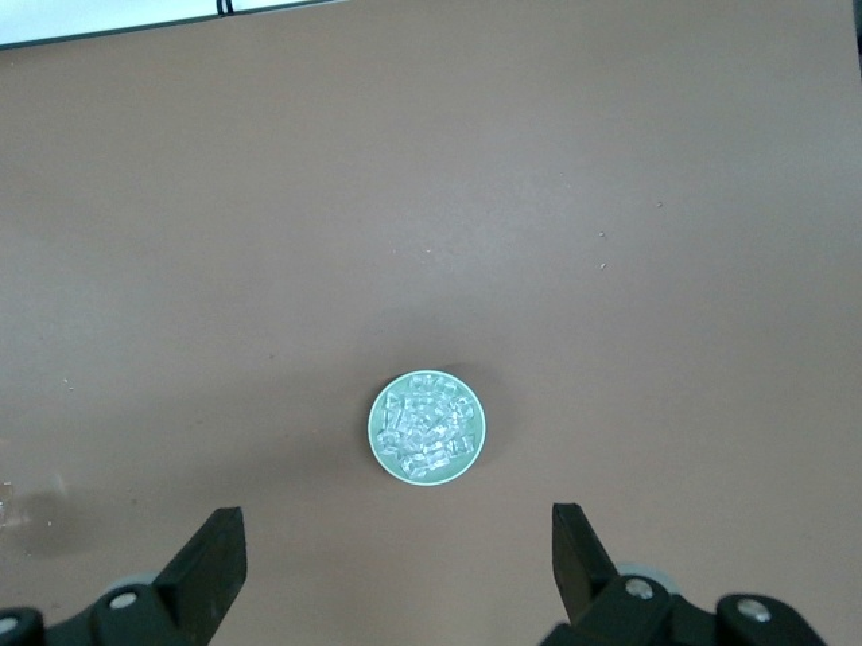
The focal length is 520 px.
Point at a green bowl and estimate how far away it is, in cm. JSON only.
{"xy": [474, 427], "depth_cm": 60.4}
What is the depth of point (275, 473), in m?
0.642
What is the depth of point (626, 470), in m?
0.658
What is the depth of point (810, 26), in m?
0.630
